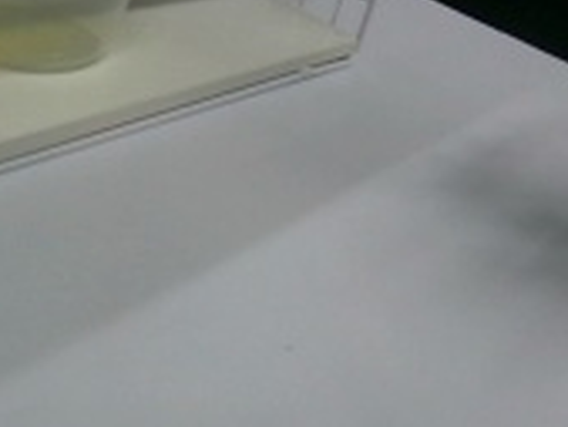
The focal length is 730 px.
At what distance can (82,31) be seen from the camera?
0.314m

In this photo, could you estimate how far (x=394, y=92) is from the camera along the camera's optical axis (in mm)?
451

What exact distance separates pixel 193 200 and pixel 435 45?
0.307 m

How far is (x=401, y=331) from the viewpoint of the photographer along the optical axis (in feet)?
0.868

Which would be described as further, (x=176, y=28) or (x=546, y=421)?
(x=176, y=28)

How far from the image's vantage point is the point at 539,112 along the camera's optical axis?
490 millimetres

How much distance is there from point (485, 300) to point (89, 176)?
6.52 inches

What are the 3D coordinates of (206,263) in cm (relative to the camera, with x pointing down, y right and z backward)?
(1.9, -2.9, -26.4)

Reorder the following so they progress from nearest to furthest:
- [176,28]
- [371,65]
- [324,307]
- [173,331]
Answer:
1. [173,331]
2. [324,307]
3. [176,28]
4. [371,65]

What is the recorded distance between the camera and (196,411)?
206 millimetres

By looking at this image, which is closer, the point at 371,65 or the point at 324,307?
the point at 324,307

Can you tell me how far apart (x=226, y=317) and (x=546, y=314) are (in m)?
0.137

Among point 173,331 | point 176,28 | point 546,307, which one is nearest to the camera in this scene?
point 173,331

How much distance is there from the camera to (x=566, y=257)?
0.344 meters

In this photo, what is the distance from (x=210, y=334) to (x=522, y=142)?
273 millimetres

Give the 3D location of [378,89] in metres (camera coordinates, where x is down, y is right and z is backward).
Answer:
(-0.073, 0.054, -0.447)

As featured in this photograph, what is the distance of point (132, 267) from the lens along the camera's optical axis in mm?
250

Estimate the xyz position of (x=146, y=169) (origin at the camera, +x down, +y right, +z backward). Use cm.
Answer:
(-1.8, -5.8, -30.4)

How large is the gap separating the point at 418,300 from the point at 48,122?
0.526 feet

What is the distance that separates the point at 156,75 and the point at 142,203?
0.289 feet

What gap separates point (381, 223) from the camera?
322 mm

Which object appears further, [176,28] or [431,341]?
[176,28]

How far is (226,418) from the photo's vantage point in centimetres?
20.7
